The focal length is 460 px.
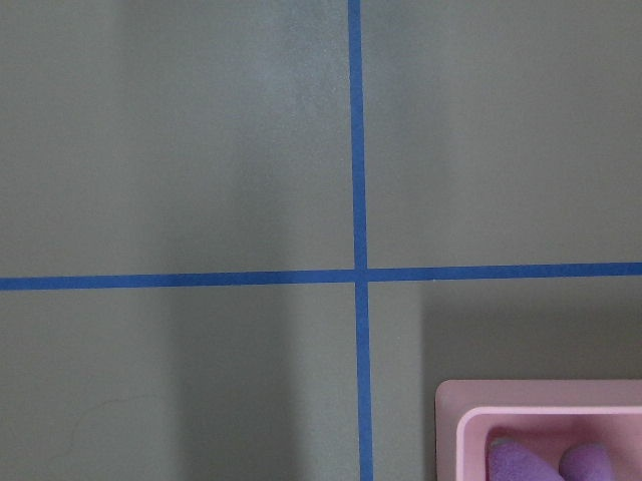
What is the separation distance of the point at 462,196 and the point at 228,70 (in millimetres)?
215

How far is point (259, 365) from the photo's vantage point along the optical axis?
1.191 feet

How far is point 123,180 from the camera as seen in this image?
375 millimetres

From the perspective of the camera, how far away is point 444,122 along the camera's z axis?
36.9 cm

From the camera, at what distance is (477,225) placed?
14.32 inches

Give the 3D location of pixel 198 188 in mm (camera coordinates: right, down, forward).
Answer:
(-100, -40, 373)

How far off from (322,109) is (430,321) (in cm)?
18.8

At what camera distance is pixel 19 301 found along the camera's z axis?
372 mm

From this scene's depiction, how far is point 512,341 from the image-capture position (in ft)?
1.175

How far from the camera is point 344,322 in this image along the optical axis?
0.363m

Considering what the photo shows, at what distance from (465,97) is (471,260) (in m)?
0.130

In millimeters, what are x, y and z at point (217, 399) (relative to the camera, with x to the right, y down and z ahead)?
(-82, 126, 363)

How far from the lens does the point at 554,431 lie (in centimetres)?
35.1

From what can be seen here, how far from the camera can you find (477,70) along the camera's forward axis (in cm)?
37.1

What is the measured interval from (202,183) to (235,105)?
0.069 metres

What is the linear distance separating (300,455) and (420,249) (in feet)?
0.608

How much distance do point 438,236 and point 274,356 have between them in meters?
0.159

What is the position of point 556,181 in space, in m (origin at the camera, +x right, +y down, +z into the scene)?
(0.183, -0.045, 0.364)
